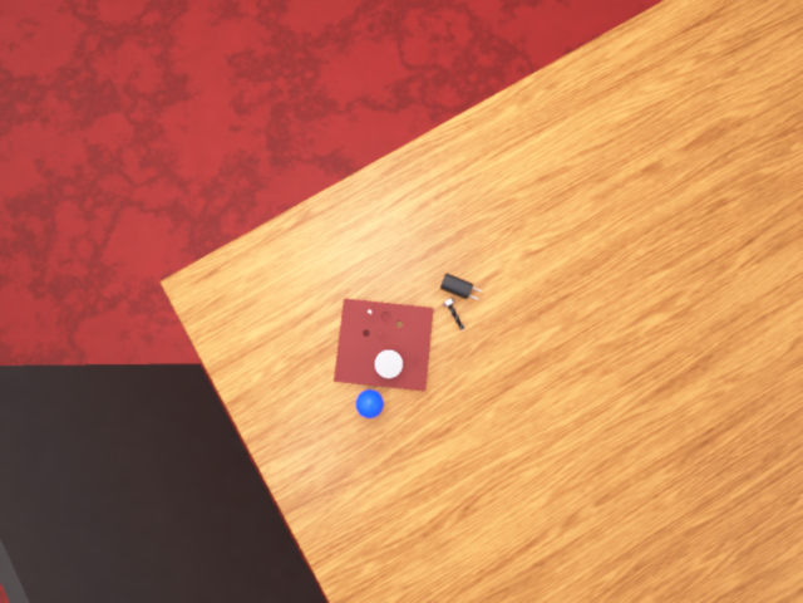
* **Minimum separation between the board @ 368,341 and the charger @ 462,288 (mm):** 30 millimeters
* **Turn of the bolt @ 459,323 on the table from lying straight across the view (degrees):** 62 deg
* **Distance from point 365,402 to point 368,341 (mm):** 90 millimeters
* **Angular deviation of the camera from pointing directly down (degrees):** 7 deg
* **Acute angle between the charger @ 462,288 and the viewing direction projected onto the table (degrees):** 69 deg
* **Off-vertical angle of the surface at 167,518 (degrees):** 0 deg
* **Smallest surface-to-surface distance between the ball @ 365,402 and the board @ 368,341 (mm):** 7 millimeters
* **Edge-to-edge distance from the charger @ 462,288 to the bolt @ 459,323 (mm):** 6 millimeters
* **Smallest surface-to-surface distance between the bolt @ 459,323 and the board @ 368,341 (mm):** 14 millimeters
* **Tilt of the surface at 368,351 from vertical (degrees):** 90 deg
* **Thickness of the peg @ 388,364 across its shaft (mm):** 39 millimeters
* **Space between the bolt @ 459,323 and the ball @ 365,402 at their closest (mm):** 148 millimeters
